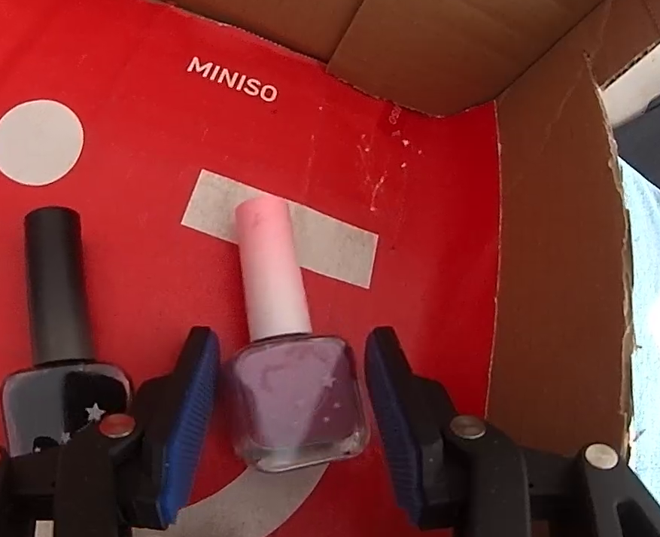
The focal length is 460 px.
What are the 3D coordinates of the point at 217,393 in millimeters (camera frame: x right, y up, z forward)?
(-31, -36, 125)

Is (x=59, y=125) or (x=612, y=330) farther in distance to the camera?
(x=59, y=125)

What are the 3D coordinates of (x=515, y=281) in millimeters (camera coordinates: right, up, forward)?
(57, -5, 134)

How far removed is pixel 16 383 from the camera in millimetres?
88

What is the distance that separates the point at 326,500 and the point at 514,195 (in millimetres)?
115

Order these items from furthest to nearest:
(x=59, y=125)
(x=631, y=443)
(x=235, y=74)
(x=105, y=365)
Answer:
(x=235, y=74), (x=59, y=125), (x=105, y=365), (x=631, y=443)

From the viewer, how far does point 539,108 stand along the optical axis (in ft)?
0.473

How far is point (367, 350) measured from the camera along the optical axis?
11.6cm

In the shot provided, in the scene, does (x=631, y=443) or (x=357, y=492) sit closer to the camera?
(x=631, y=443)

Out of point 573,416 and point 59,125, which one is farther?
point 59,125

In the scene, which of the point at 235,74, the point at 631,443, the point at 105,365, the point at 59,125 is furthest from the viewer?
the point at 235,74

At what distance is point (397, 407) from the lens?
8.8cm

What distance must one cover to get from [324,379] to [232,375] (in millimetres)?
23

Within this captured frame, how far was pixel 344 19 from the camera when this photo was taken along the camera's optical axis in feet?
0.492

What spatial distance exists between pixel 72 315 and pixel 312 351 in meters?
0.061

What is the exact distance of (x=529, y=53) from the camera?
14.4cm

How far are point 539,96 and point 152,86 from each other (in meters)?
0.138

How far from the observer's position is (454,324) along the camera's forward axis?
0.145 meters

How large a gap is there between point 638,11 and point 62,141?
187mm

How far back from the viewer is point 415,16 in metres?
0.142

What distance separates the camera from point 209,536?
0.367 feet

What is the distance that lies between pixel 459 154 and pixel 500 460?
130 mm

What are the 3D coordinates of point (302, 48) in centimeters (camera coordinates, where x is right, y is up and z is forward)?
(-1.0, 8.6, 16.6)
